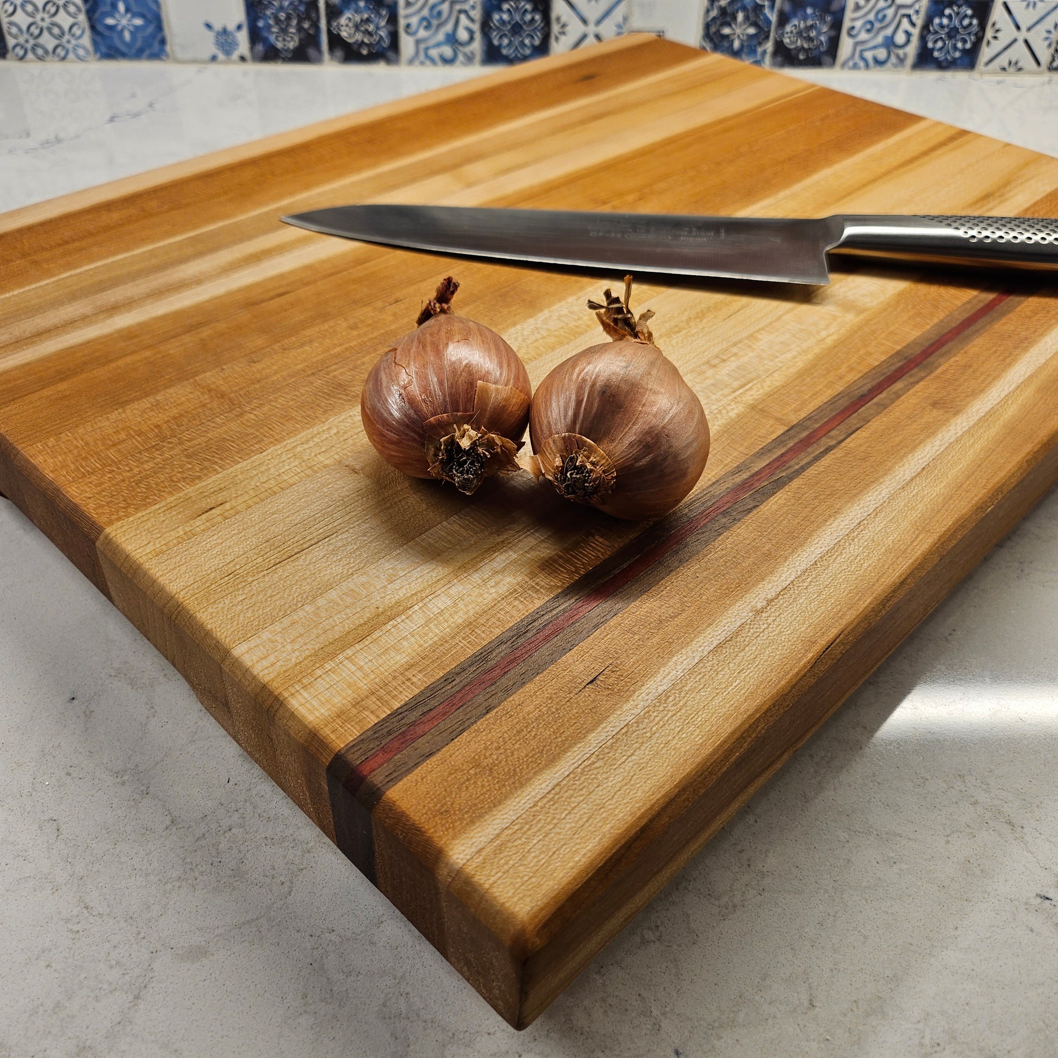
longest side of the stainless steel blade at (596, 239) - 20 centimeters
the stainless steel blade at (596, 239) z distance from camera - 60 centimeters
